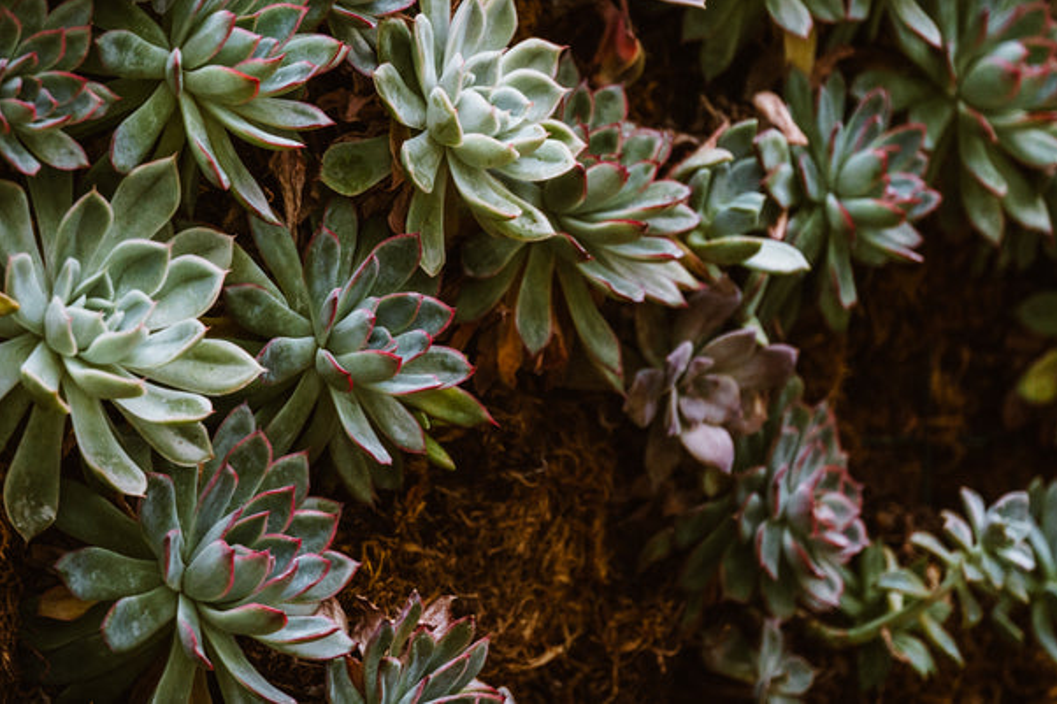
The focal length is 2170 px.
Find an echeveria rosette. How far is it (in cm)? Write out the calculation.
Pixel: (93, 339)
Opposite edges: (44, 529), (139, 167)
Size in pixels = sqrt((139 - 44)^2 + (529 - 167)^2) = 374 px
True size ≈ 11.1 cm
Depth = focal length * true size / size in pixels = 2170 * 11.1 / 374 = 64.4 cm
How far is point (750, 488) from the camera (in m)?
0.774
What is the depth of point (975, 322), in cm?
88.0
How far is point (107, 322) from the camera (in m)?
0.636
